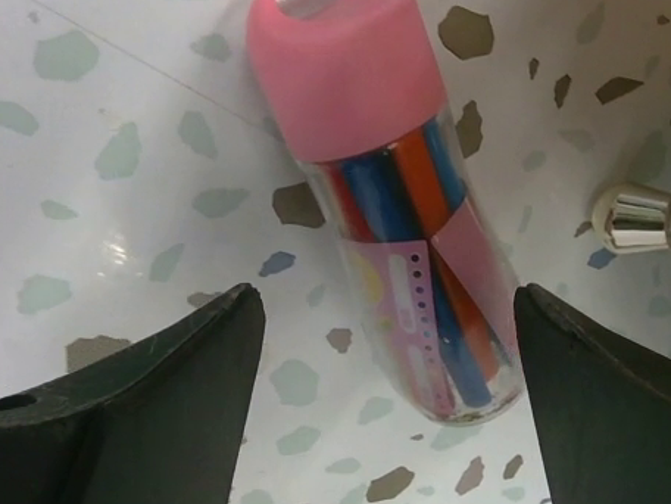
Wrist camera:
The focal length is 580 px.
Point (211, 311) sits 0.13 meters from the camera.
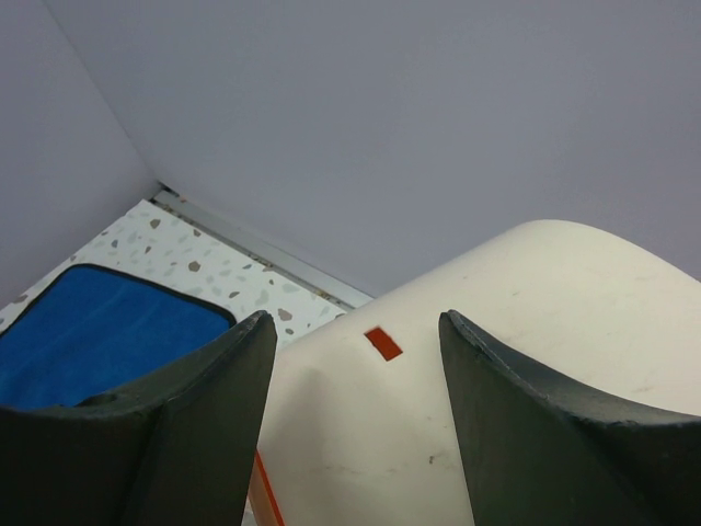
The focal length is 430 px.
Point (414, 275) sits 0.42 meters from the camera.
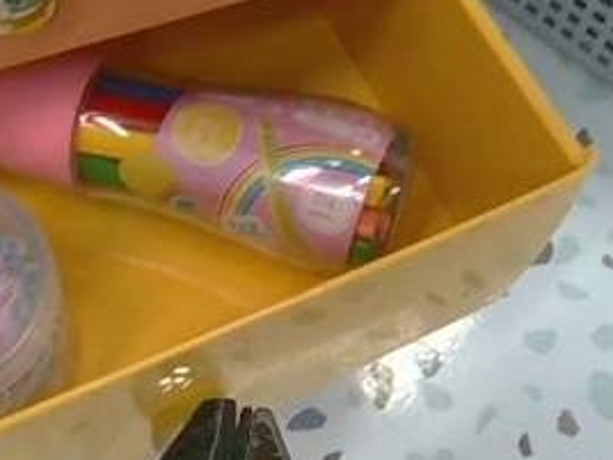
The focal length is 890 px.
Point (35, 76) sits 0.25 meters from the camera.
